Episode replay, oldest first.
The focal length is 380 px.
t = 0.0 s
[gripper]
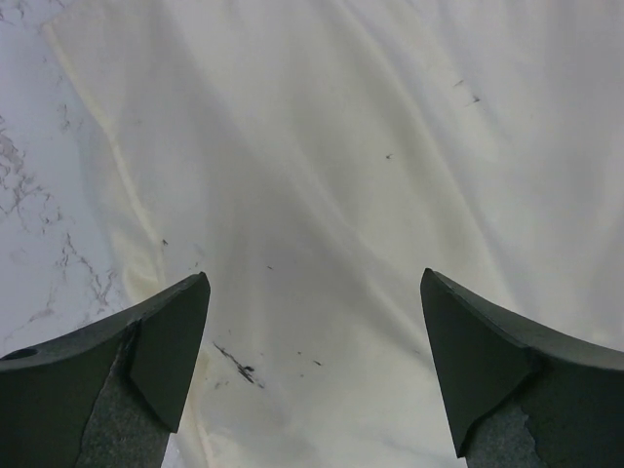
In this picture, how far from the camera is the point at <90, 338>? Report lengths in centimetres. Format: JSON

{"estimate_cm": 8.4}

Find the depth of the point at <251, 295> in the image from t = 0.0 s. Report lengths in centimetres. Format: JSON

{"estimate_cm": 28.6}

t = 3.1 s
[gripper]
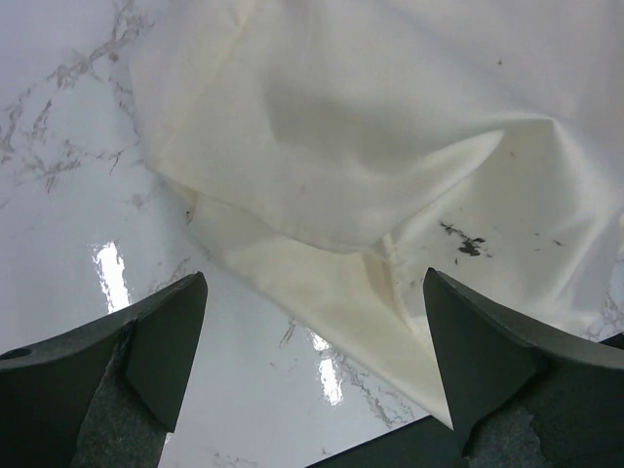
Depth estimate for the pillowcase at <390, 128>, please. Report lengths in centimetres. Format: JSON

{"estimate_cm": 17.2}

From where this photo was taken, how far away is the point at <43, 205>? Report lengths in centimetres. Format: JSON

{"estimate_cm": 22.2}

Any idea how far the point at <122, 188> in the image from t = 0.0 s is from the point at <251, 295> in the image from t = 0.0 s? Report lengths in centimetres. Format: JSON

{"estimate_cm": 12.1}

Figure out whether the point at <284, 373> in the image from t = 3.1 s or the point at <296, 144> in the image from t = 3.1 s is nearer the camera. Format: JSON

{"estimate": "point at <296, 144> in the image from t = 3.1 s"}

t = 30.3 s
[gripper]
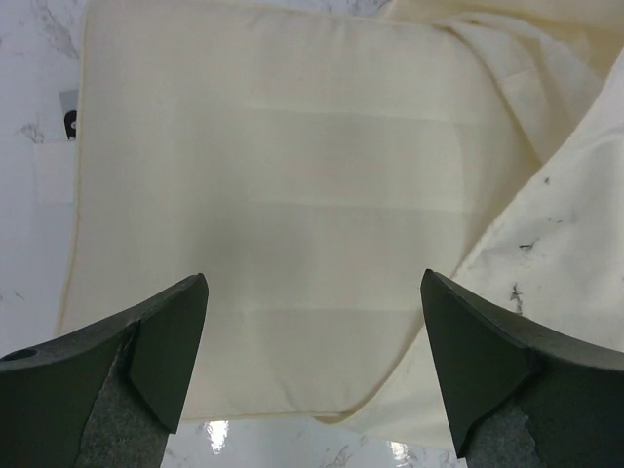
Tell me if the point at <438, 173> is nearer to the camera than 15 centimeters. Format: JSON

{"estimate": false}

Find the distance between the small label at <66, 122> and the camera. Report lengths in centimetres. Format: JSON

{"estimate_cm": 30.6}

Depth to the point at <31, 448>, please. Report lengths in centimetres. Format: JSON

{"estimate_cm": 6.2}

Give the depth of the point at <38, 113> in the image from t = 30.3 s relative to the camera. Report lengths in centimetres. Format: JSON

{"estimate_cm": 30.3}

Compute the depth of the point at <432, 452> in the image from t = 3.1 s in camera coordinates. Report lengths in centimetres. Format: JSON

{"estimate_cm": 30.0}

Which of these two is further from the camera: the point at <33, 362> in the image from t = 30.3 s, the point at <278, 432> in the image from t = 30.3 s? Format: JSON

{"estimate": "point at <278, 432> in the image from t = 30.3 s"}

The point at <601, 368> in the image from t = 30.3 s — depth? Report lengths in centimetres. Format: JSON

{"estimate_cm": 6.5}

